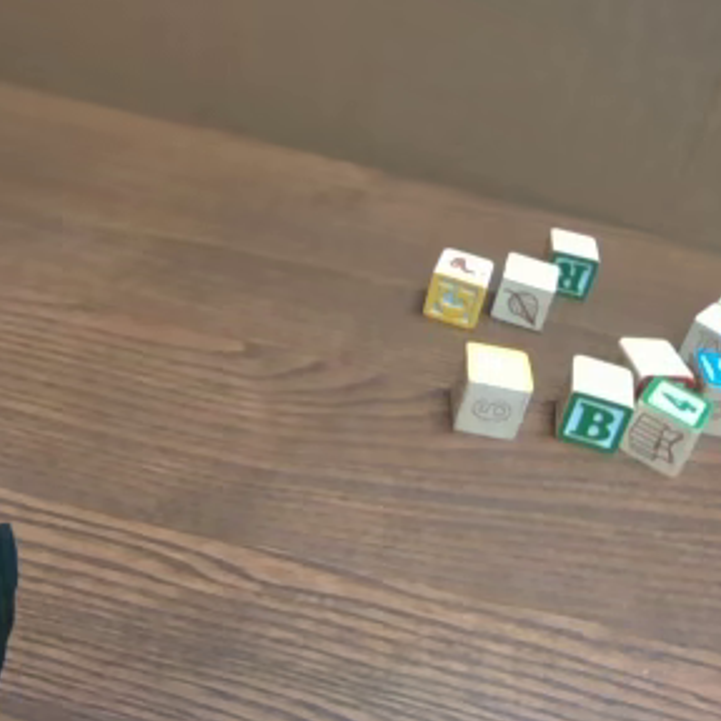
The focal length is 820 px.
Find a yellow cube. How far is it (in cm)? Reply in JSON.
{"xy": [464, 271], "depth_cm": 45.3}
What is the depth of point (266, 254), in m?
0.48
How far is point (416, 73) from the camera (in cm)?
61.0
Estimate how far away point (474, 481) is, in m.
0.35
